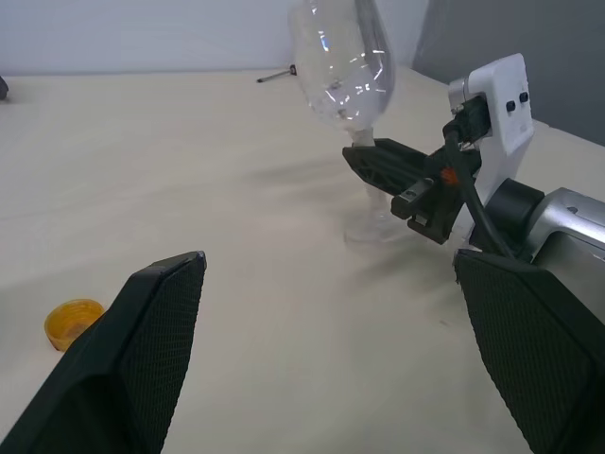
1. Is the point at 504,346 farther from the camera than the point at 384,63? Reply YES or NO.
NO
2. I want to know how far the point at 181,312 is from the camera. Give it in meters. Just the number.
0.084
3. Please compute the straight-line distance between the point at 384,63 and the point at 398,207. Give it in meters. Just the number.
0.097
4. Work out whether the point at 563,348 or the point at 502,219 is the more distant one.
point at 502,219
5. Estimate the distance between the camera and the point at 60,326. Give it in meters. Just the number.
0.219
6. Can you tell if the point at 398,207 is more than 0.12 m away from the camera? Reply YES or NO.
YES
